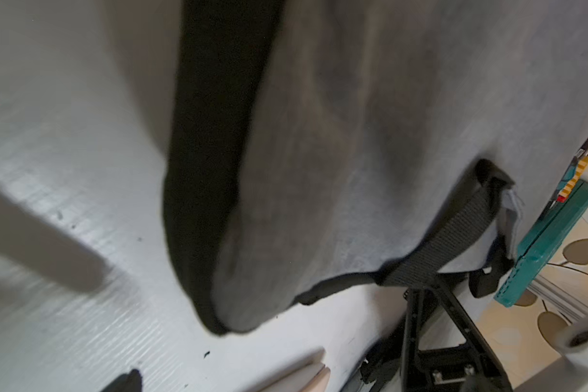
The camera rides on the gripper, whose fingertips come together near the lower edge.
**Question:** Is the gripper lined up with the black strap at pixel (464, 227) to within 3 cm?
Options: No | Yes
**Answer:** No

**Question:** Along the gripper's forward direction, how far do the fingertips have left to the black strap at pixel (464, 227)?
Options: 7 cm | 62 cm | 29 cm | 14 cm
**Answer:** 7 cm

